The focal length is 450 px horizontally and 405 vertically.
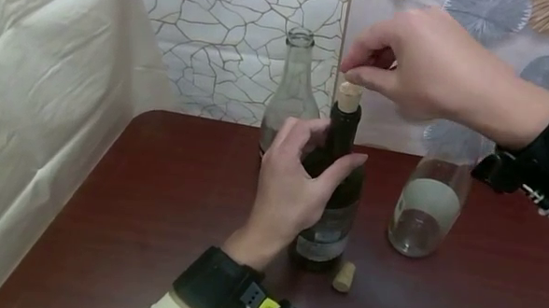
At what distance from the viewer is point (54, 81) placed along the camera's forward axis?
55.0 cm

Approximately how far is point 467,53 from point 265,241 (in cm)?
26.3

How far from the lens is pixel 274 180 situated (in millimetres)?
430

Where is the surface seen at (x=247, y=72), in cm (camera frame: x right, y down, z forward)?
(-4.0, -13.5, 67.4)

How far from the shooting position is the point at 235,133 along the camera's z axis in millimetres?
798

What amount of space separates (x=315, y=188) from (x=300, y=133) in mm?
59

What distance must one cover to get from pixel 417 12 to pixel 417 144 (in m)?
0.454

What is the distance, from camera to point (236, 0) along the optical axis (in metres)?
0.567

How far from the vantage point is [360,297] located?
1.926 ft

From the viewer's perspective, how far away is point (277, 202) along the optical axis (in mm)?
430

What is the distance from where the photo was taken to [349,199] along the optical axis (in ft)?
1.591

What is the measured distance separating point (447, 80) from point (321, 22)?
334 mm

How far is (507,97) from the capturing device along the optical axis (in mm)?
259

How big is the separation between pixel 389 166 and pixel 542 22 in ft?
1.143

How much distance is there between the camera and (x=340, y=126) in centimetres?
42.8

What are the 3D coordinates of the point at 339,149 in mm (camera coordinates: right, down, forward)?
(65, -5, 447)

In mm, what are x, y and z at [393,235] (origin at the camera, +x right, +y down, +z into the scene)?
(169, 127, 644)

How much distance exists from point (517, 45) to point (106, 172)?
617mm
